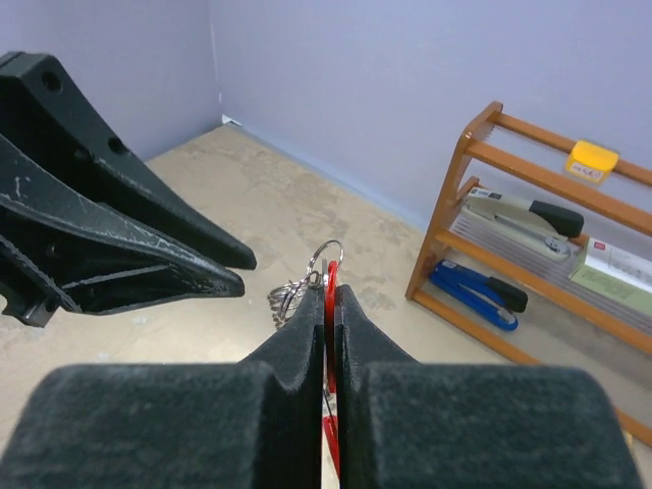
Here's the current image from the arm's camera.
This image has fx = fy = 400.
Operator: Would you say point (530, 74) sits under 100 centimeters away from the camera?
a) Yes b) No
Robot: a) Yes
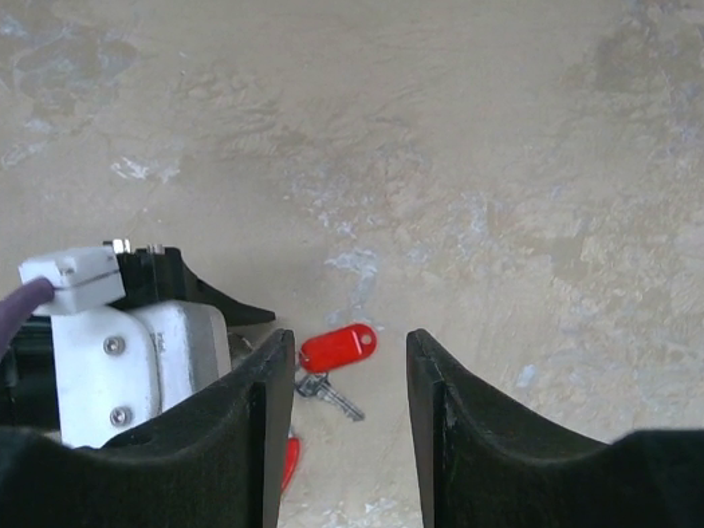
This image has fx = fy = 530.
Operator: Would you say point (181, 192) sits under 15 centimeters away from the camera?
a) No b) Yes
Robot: a) No
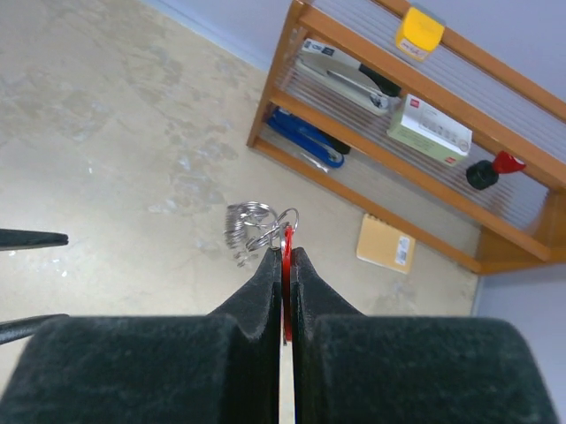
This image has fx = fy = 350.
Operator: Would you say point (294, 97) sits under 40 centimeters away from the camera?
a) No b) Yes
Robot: a) No
